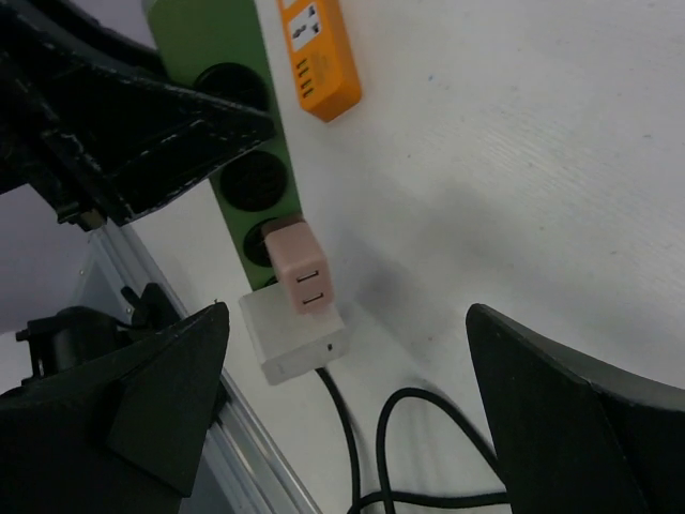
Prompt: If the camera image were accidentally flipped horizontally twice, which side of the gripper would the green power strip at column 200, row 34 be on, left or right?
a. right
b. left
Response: b.

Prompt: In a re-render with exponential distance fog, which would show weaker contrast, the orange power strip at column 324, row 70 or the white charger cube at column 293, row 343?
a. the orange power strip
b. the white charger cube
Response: a.

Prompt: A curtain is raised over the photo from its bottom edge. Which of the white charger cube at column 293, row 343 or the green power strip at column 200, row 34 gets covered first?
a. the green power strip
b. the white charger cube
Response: b.

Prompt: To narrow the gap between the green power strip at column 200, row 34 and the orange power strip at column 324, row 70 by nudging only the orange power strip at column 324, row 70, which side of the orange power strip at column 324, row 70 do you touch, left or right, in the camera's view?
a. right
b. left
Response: a.

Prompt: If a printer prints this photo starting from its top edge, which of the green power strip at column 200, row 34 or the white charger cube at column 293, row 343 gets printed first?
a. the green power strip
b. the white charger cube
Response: a.

